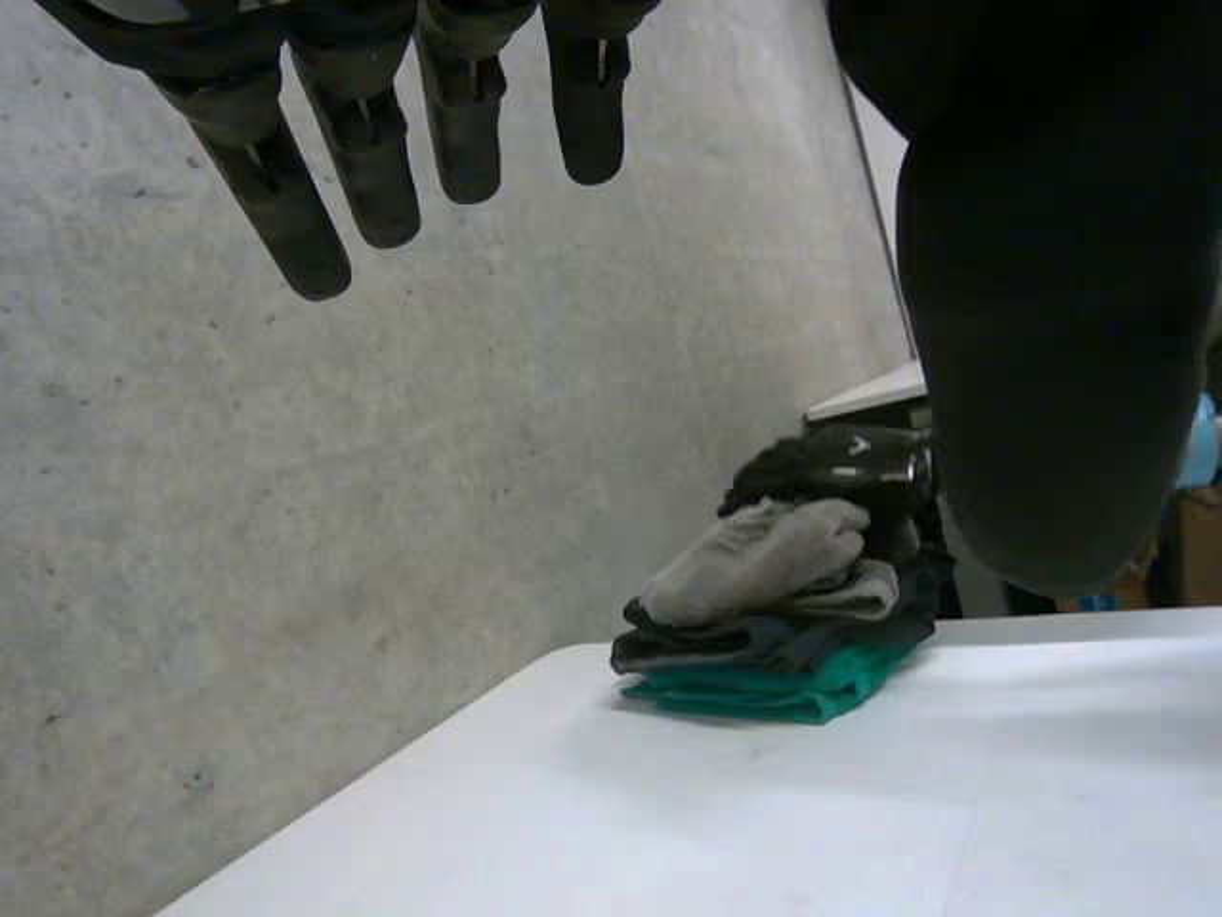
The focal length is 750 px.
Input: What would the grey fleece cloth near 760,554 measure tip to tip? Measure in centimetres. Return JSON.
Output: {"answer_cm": 19.5}
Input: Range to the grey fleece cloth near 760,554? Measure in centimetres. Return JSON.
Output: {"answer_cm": 57.4}
